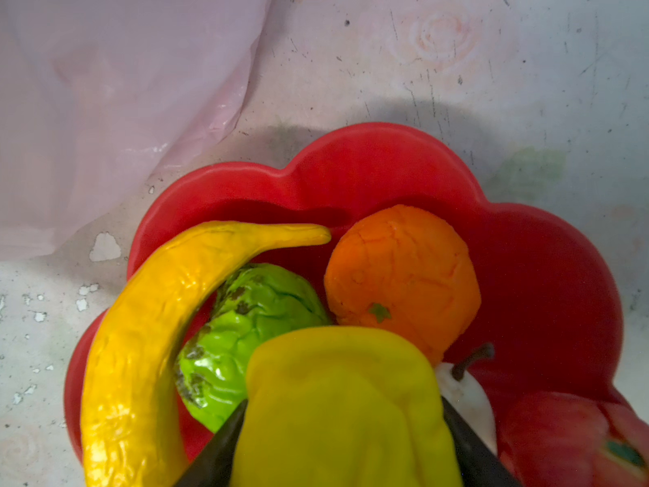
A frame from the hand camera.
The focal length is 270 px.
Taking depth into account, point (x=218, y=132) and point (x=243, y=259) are 9.8 cm apart.
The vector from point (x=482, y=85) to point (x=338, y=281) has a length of 14.1 cm.
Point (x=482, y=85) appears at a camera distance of 16.1 cm.
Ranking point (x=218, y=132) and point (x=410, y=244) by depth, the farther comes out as point (x=218, y=132).
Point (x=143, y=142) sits 18.2 cm from the camera.
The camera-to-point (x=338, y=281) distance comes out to 11.9 cm.
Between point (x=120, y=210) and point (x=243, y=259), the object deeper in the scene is point (x=120, y=210).
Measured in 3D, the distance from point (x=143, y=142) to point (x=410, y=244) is 17.7 cm.
